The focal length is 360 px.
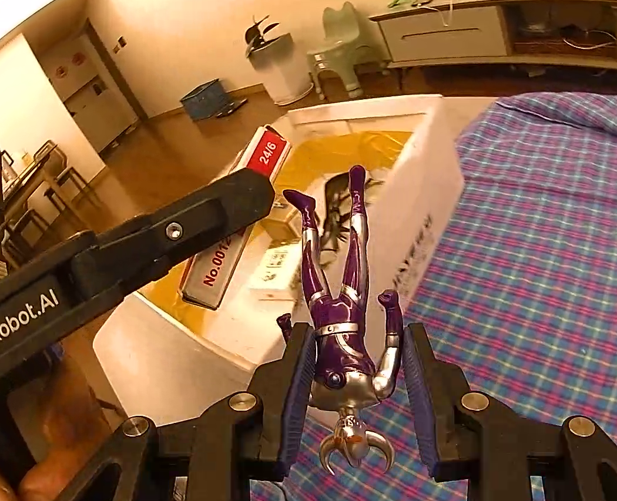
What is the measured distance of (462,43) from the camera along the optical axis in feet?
4.123

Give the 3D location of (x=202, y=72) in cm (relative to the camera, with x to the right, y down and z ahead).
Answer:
(-108.1, -170.5, 312.3)

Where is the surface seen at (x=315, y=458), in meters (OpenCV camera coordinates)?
(0.001, 0.160, 0.247)

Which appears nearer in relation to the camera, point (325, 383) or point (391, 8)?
point (325, 383)

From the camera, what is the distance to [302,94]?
226.5 centimetres

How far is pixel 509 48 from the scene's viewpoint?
1139mm

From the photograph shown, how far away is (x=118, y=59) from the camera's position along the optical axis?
3.989 meters

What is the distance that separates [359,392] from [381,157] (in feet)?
1.136

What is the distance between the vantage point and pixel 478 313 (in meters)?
0.269

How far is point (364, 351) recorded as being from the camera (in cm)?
12.0

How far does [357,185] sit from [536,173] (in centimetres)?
29.5

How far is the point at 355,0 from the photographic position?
5.547ft

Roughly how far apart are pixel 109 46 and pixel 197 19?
2.359 m

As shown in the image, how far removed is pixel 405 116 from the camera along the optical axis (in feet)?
1.141

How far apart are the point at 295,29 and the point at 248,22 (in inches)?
18.44

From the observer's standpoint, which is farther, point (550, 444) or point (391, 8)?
point (391, 8)

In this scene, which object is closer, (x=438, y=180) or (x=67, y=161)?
(x=438, y=180)

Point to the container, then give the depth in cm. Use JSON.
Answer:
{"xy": [426, 206], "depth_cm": 30.3}
